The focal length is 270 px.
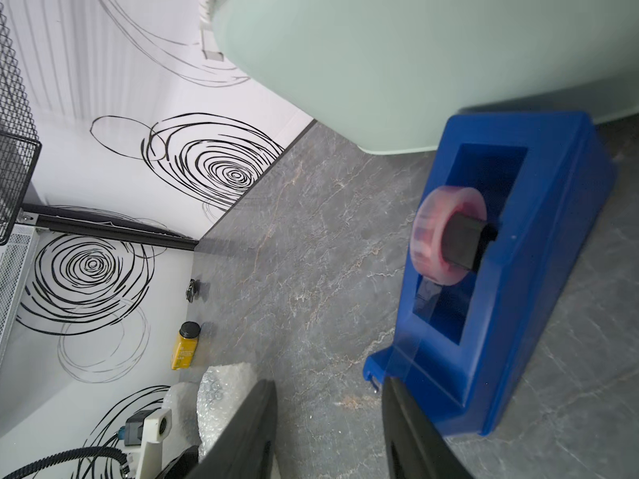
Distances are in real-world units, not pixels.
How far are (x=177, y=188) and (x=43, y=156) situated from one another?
0.759 feet

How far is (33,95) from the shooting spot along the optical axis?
0.41m

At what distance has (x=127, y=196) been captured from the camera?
693 mm

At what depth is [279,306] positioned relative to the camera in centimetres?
37.7

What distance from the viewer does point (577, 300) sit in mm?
133

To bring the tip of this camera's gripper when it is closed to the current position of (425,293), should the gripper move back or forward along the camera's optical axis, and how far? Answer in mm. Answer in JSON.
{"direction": "forward", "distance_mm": 47}

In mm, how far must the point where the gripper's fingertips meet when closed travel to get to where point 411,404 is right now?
30

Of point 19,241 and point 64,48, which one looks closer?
point 64,48

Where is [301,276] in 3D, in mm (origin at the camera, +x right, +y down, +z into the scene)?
(-22, 45, 346)

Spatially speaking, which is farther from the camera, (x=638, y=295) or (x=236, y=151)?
(x=236, y=151)

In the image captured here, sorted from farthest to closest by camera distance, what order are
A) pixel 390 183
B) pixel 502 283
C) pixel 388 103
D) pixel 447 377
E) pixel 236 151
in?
1. pixel 236 151
2. pixel 390 183
3. pixel 388 103
4. pixel 447 377
5. pixel 502 283

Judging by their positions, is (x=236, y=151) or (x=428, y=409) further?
(x=236, y=151)

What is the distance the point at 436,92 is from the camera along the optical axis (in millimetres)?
137

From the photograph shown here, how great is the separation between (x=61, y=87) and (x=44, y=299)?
0.56 m

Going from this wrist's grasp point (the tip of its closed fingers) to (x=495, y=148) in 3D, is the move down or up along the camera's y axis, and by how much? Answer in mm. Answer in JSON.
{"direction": "up", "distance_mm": 89}

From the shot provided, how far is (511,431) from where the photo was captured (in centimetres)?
14.7

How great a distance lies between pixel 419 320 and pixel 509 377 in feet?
0.17

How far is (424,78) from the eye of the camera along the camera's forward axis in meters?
0.13

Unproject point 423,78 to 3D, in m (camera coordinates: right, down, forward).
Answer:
(0.052, -0.074, 0.130)

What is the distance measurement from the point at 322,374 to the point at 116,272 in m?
0.78

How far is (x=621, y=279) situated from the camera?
122mm

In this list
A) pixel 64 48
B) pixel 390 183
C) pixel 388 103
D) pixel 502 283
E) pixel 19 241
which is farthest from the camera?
pixel 19 241

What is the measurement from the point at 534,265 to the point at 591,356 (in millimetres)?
60

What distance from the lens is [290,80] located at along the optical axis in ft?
0.56

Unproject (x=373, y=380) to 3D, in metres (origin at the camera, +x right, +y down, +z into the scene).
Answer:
(0.031, 0.074, 0.151)

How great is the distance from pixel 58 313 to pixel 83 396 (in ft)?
0.67

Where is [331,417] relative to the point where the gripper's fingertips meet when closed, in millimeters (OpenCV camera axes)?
(8, 112, 167)
